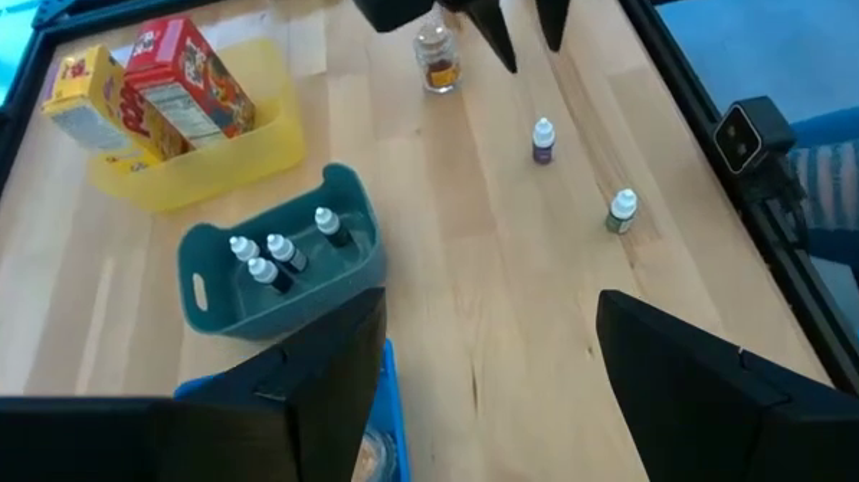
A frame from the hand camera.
- Which direction, left or right, would a camera pan that heads away from the yellow carton located at (100,110)?
- right
- If the arm reached for the image centre instead of the yellow carton located at (100,110), which way would it be off from the yellow carton located at (100,110), left or right?
- right
- Would the red carton located at (179,76) appear on the right or left if this photo were shown unmirrored?
- left
